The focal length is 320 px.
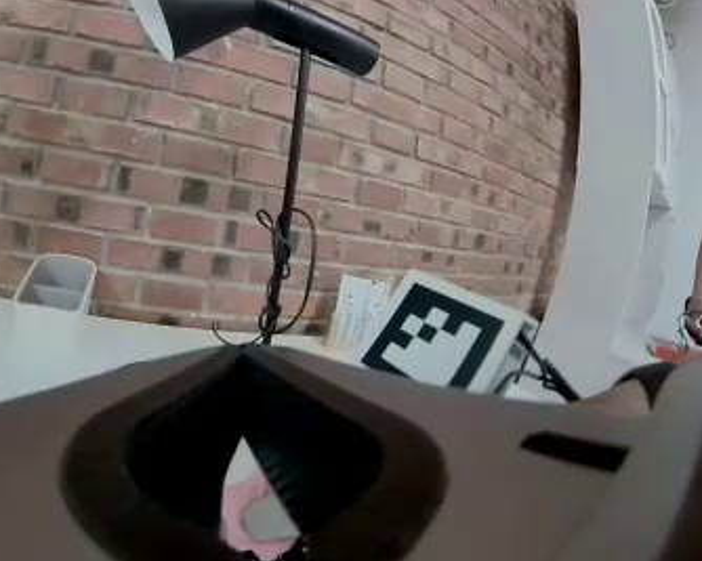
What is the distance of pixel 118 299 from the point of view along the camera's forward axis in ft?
1.39

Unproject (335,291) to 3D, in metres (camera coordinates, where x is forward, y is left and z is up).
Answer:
(0.648, 0.030, -0.021)

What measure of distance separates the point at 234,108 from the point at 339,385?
47.5 cm

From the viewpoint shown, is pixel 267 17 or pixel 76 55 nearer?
pixel 267 17

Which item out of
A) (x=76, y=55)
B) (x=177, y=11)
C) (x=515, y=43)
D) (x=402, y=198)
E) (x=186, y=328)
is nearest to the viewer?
(x=177, y=11)

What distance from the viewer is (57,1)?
20.1 centimetres

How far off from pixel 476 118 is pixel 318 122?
17.39 inches

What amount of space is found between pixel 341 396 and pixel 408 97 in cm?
66.2

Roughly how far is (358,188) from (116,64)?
47.5 cm

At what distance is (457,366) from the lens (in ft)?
0.49

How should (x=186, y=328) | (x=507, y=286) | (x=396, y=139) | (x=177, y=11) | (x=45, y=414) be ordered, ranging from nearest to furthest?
(x=45, y=414), (x=177, y=11), (x=186, y=328), (x=396, y=139), (x=507, y=286)

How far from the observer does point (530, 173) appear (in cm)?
93.2

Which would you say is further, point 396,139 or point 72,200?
point 396,139

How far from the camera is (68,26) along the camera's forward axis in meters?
0.23

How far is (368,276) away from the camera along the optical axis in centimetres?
68.5

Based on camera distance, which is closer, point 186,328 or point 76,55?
point 76,55

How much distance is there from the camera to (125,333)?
403 mm

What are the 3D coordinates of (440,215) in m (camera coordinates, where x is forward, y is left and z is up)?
(0.747, -0.207, 0.141)

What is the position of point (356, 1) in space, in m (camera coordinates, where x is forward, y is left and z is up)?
(0.469, -0.051, 0.513)

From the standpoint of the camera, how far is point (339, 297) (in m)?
0.60

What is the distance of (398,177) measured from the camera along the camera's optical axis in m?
0.65

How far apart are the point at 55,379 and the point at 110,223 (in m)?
0.24

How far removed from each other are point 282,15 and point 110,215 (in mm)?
374
